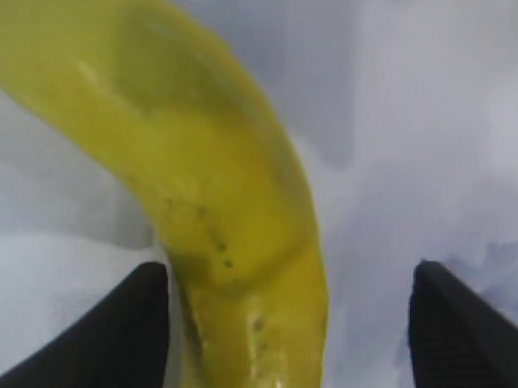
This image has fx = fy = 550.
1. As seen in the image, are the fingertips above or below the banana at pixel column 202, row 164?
below
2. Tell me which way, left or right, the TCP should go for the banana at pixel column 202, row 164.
left
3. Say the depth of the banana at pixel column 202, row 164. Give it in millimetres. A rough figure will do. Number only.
100
